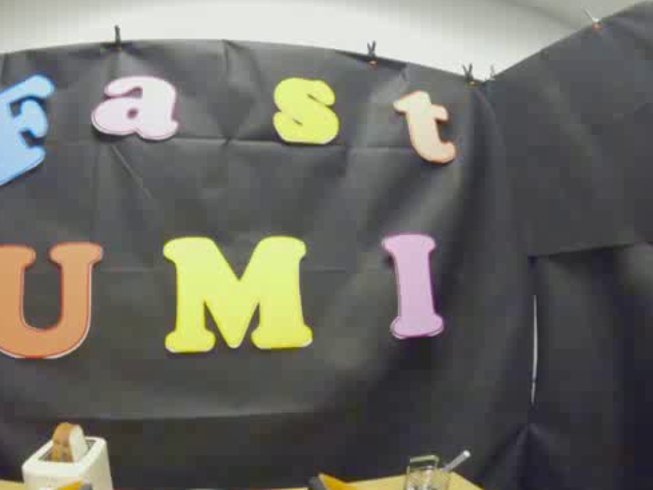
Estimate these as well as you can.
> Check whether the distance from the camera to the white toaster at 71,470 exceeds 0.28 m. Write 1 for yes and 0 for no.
1
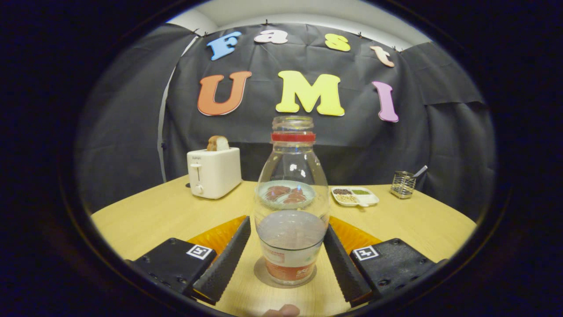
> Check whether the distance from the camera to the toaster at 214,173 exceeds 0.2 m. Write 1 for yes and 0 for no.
1
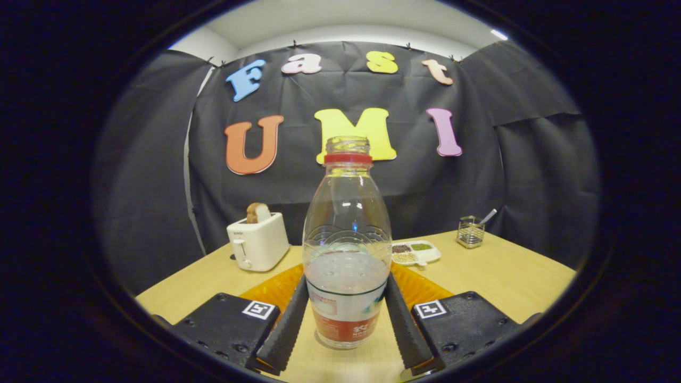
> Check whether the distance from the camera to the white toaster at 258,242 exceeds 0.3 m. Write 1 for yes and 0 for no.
1
